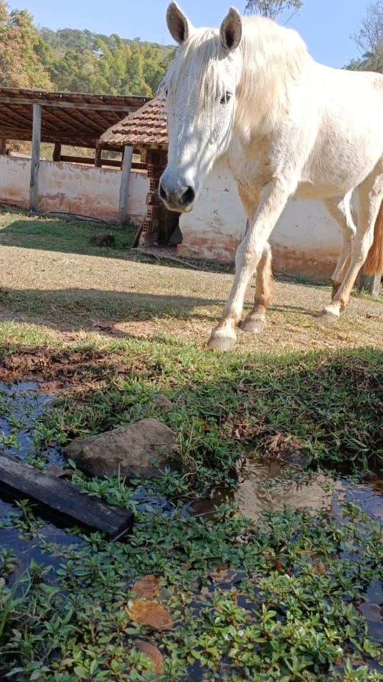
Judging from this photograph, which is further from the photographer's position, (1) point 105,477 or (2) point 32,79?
(2) point 32,79

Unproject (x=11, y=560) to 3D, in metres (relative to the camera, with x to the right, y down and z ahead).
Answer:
(-0.62, 0.76, 2.00)

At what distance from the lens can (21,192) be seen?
17.6 meters

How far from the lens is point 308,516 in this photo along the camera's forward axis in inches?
99.0

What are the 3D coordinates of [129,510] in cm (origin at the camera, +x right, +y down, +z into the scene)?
(-26, 71, 241)

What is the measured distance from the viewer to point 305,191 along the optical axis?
18.5ft

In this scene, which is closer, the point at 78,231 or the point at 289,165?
the point at 289,165

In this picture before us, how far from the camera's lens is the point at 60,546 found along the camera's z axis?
2.16 m

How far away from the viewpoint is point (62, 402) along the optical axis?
344 cm

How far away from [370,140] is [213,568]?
4874 mm

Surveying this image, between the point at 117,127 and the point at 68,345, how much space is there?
975 cm

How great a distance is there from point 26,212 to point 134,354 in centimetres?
1359

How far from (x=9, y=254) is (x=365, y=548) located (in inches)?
306

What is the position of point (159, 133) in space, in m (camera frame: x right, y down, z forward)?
(-0.67, -4.41, 12.21)

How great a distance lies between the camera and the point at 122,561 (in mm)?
2106

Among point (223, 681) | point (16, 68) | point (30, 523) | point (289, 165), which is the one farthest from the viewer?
point (16, 68)

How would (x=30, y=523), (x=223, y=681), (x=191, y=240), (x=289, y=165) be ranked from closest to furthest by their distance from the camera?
(x=223, y=681)
(x=30, y=523)
(x=289, y=165)
(x=191, y=240)

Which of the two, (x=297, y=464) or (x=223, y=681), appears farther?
(x=297, y=464)

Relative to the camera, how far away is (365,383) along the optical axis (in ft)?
11.8

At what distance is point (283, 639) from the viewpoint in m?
1.78

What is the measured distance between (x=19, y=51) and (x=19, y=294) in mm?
33373

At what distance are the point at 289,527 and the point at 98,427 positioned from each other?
1267mm

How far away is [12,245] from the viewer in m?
10.8
